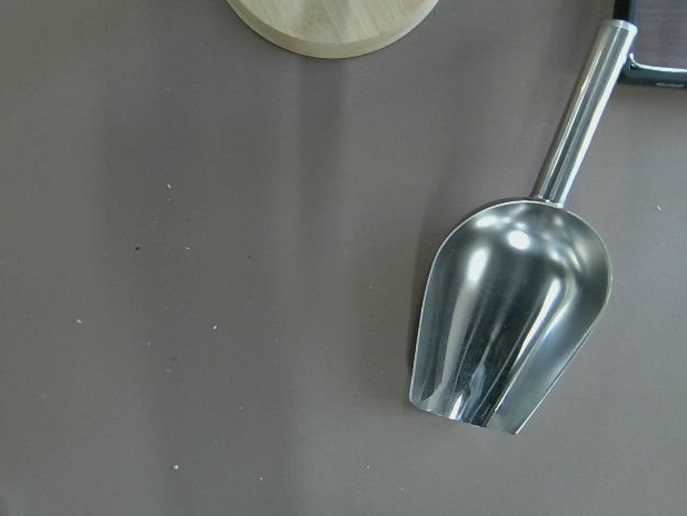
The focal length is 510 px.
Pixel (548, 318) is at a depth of 29.6 cm.
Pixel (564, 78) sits 30.8 cm from the camera.
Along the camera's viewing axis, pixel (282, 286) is 32.2 cm out.
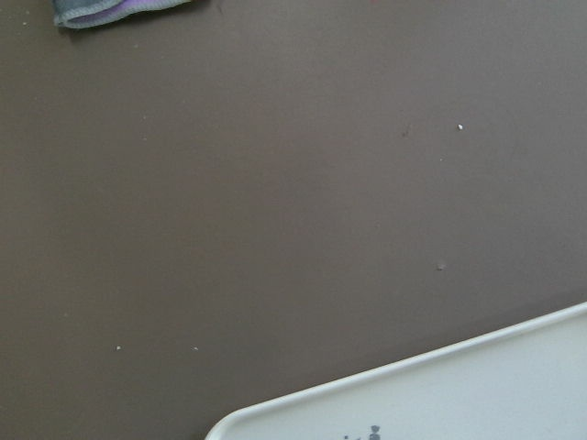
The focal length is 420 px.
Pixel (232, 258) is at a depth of 28.8 cm.
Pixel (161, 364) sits 28.3 cm from the camera.
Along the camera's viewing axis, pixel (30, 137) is 29.8 cm out.
